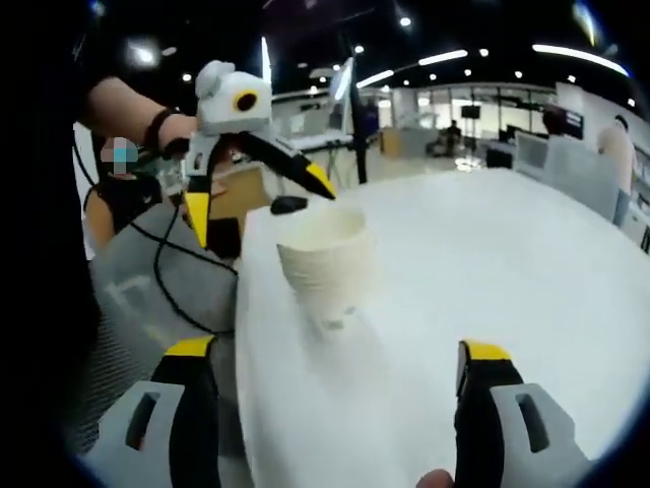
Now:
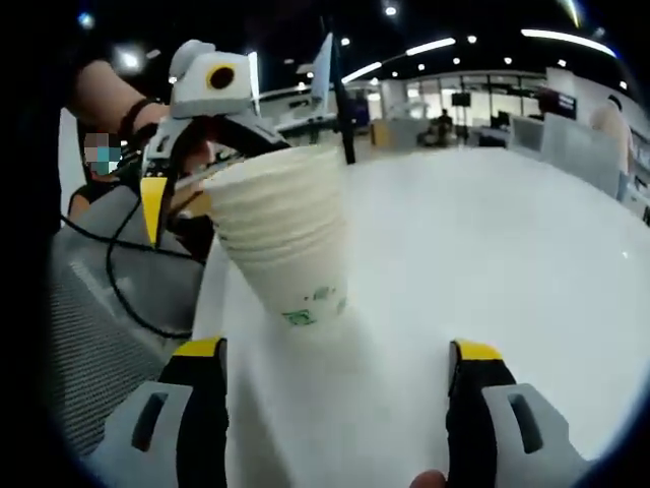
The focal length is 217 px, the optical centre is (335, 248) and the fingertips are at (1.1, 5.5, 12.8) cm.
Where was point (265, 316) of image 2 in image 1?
[293, 321]
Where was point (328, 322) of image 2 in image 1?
[349, 326]
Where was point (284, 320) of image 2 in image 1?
[310, 324]
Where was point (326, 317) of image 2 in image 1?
[348, 322]
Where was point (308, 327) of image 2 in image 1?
[331, 331]
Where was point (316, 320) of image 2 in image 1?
[339, 325]
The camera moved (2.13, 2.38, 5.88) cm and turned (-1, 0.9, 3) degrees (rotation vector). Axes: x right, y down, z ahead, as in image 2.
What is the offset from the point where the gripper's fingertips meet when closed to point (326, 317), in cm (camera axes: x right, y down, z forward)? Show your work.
Same point in image 1: (348, 322)
Lens distortion: too large to triangulate
Estimated depth ≈ 13.7 cm
Right of the camera ≈ -0.6 cm
Down from the camera ≈ 4.6 cm
From the fingertips = (right, down, depth) - fingertips = (-0.6, 4.6, 13.7) - (1.1, 5.5, 12.8) = (-1.7, -0.9, 0.9) cm
Between the fingers? maybe
